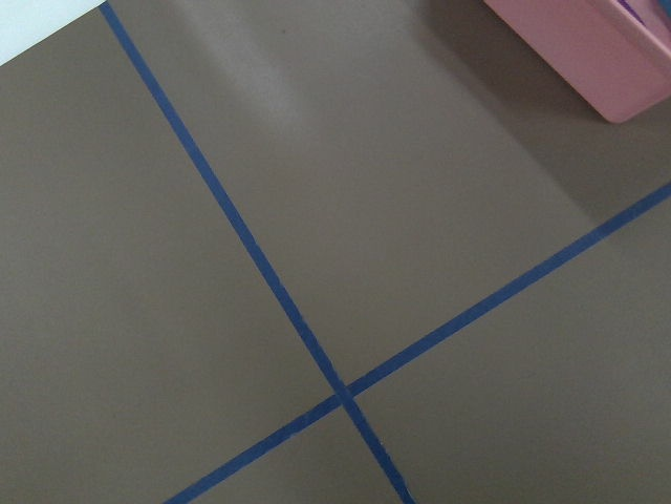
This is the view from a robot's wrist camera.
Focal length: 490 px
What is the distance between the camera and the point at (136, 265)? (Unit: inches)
The depth is 16 in.

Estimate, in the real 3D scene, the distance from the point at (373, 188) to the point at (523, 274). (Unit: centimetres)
My estimate is 14 cm.

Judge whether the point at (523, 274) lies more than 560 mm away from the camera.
no

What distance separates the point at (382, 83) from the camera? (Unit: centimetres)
Roughly 41 cm from the viewpoint.

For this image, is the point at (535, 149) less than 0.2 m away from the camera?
no

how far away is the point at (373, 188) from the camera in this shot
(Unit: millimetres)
Maybe 398 mm.

